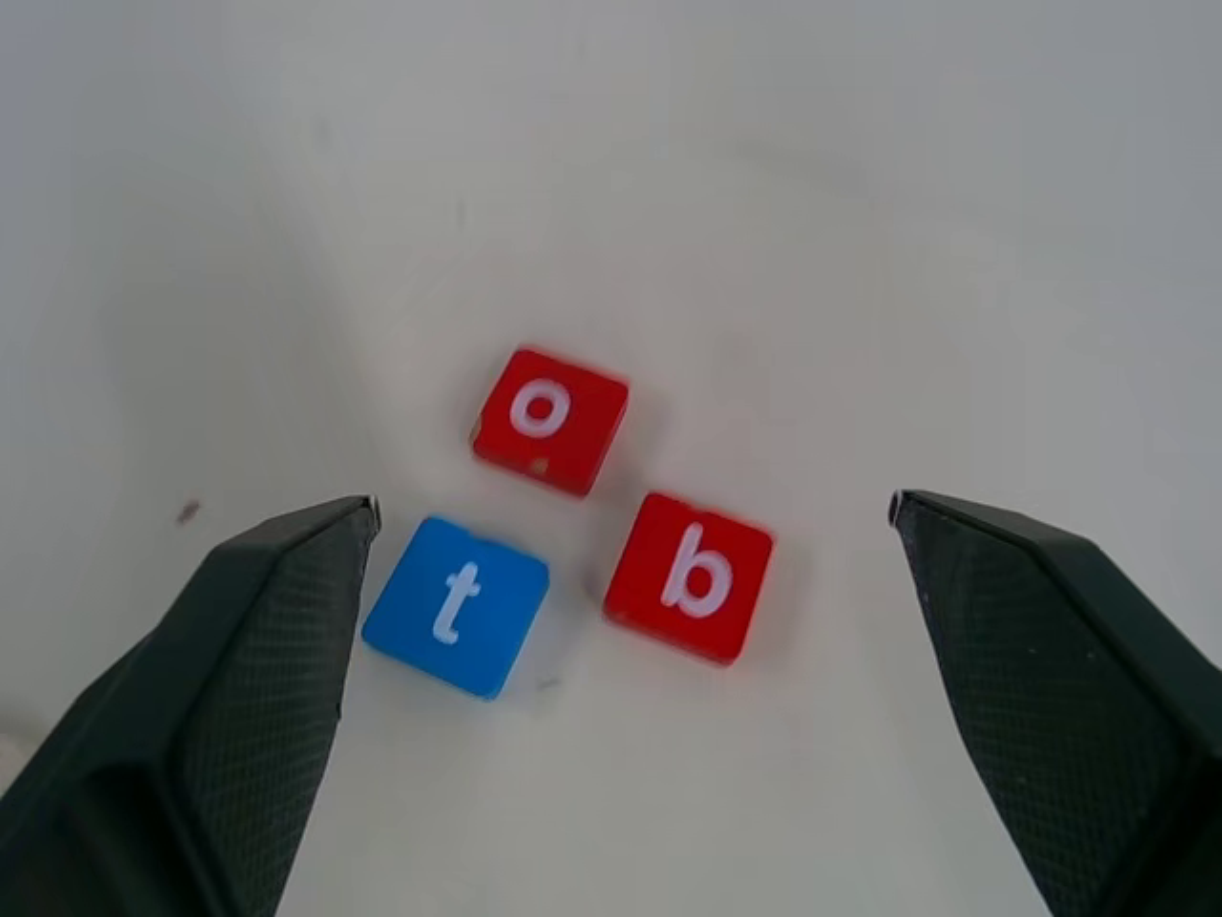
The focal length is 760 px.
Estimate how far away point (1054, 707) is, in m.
0.07
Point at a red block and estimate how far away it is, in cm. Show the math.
Pixel: (690, 574)
Opposite edges: (625, 551), (755, 601)
Apparent size = sqrt((755 - 625)^2 + (601 - 551)^2) = 139 px
True size: about 3.1 cm
Distance = focal length * true size / apparent size = 760 * 3.1 / 139 = 16.9 cm
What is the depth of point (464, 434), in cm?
19.5
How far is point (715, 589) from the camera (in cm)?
16.7
